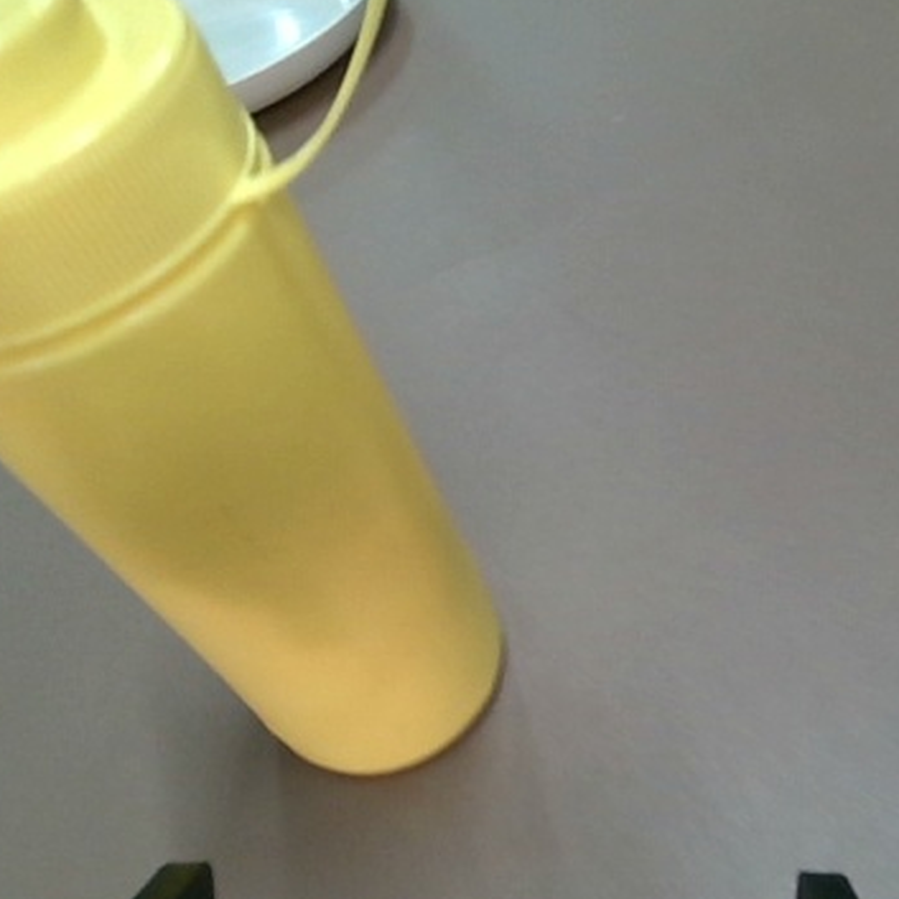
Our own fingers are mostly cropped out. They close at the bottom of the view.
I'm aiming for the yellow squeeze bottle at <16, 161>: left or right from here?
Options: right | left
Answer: left
